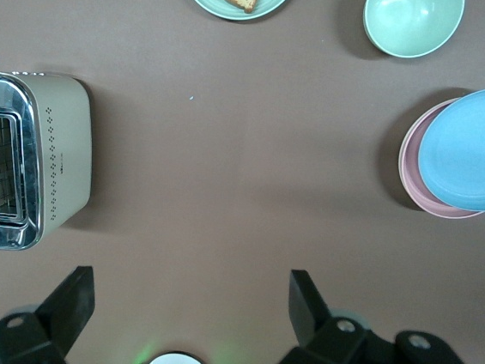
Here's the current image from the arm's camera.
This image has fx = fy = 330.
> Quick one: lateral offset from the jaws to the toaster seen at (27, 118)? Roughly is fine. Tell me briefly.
Maybe 23 cm to the left.
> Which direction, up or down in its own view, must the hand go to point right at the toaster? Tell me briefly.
Go up.
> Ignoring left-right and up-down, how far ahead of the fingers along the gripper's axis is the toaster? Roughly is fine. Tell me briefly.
Looks like 27 cm.
